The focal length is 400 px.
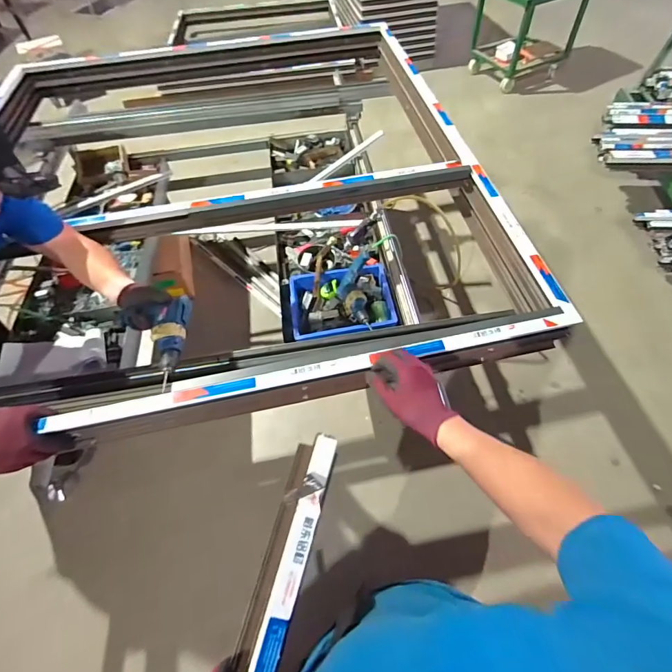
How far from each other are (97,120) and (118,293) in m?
1.36

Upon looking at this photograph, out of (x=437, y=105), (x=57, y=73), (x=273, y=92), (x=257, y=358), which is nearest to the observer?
(x=257, y=358)

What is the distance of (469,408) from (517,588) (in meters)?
0.65

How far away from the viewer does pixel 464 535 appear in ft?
4.84

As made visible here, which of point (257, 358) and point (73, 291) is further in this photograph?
point (73, 291)

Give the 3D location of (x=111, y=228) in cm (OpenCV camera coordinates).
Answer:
(-63.9, -31.1, 113.5)

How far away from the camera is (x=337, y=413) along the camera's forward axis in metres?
1.77

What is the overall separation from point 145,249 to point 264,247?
75.3 centimetres

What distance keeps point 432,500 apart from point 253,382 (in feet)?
3.36

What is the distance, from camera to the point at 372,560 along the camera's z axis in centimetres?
154.0

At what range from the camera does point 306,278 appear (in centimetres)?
148.1

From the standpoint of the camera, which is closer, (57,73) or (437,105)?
(437,105)

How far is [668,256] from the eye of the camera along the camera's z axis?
5.385ft

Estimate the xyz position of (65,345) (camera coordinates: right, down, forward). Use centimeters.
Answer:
(-85.7, 2.3, 132.0)

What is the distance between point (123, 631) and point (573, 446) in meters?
1.72

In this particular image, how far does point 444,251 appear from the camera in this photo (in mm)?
2215

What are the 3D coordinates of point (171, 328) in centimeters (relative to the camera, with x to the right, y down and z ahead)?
(-35.8, -2.1, 88.8)

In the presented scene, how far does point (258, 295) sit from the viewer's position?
6.971 ft

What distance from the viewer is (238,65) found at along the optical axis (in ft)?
6.25

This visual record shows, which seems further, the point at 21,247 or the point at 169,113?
the point at 169,113

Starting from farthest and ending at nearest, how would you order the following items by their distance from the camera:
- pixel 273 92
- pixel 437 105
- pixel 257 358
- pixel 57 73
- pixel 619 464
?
pixel 273 92 → pixel 57 73 → pixel 619 464 → pixel 437 105 → pixel 257 358

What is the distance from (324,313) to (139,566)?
1.06 metres

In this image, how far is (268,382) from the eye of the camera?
0.81 meters
